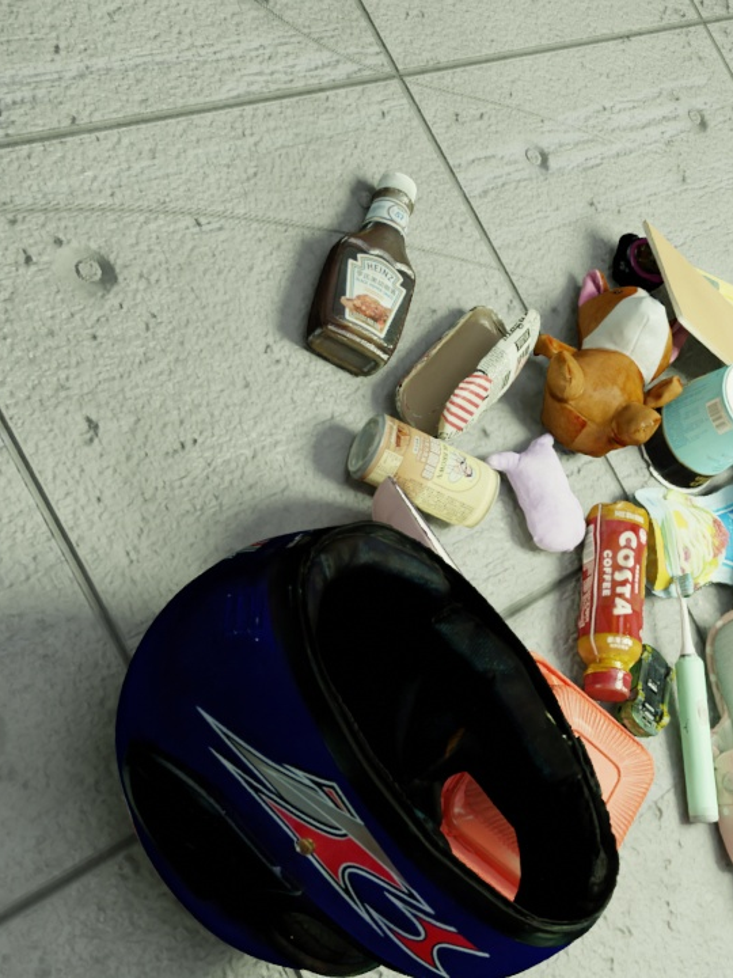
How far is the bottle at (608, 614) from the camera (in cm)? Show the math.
Opposite edges: (617, 500), (604, 703)
Real size ≈ 18.0 cm
Size in pixels = sqrt((617 - 604)^2 + (703 - 500)^2) = 203 px
Focal length ≈ 1250 px
Distance = focal length * real size / size in pixels = 1250 * 18.0 / 203 = 110.8 cm
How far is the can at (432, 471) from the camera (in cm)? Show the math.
Opposite edges: (354, 437), (493, 503)
Real size ≈ 12.8 cm
Size in pixels = sqrt((493 - 354)^2 + (503 - 437)^2) = 154 px
Distance = focal length * real size / size in pixels = 1250 * 12.8 / 154 = 103.9 cm
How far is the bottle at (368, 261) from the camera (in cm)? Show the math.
Opposite edges: (399, 172), (341, 369)
Real size ≈ 17.8 cm
Size in pixels = sqrt((399 - 341)^2 + (369 - 172)^2) = 205 px
Distance = focal length * real size / size in pixels = 1250 * 17.8 / 205 = 108.5 cm
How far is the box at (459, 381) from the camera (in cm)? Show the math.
Opposite edges: (415, 428), (534, 310)
Real size ≈ 14.5 cm
Size in pixels = sqrt((534 - 415)^2 + (428 - 310)^2) = 168 px
Distance = focal length * real size / size in pixels = 1250 * 14.5 / 168 = 107.9 cm
